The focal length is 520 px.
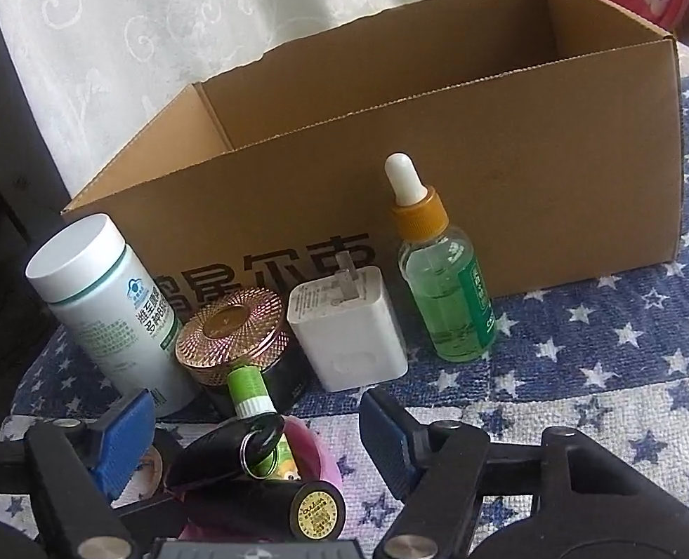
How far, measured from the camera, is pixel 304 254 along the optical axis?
0.258 m

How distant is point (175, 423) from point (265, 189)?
14.0 centimetres

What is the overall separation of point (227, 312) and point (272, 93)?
0.236 metres

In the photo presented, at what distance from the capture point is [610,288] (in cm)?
24.0

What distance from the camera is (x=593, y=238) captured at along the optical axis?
233 millimetres

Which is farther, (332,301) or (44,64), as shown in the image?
(44,64)

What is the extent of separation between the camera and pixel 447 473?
0.078m

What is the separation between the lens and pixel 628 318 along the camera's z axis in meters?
0.221

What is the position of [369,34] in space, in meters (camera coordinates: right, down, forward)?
(0.024, -0.194, 0.377)

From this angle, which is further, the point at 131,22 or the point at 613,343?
the point at 131,22

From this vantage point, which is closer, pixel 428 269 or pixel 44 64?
pixel 428 269

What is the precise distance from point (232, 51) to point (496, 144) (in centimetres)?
62.4

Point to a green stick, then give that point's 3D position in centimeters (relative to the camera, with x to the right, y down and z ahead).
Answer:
[251, 391], at (-4.0, 4.9, 21.8)

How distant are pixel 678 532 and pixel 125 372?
259 millimetres

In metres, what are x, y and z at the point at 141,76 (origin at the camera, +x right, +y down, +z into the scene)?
(-0.255, -0.263, 0.589)

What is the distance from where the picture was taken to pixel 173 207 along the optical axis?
0.813 ft

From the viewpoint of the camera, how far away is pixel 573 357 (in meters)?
0.219

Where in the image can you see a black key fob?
(225, 451)

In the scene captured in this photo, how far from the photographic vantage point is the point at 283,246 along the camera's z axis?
0.839ft

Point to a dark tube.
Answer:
[309, 507]
